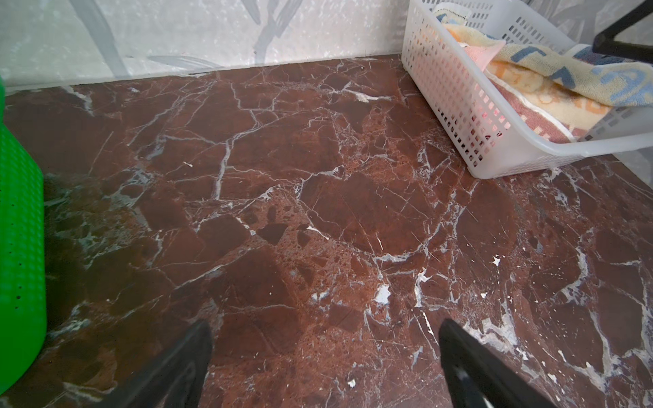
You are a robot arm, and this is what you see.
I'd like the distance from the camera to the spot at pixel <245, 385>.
18.4 cm
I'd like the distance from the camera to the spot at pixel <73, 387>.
16.6 cm
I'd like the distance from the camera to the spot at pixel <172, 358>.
7.3 cm
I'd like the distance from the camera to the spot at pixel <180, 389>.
8.0 cm
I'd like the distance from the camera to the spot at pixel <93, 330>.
18.3 cm
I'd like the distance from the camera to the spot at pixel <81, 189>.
23.3 cm
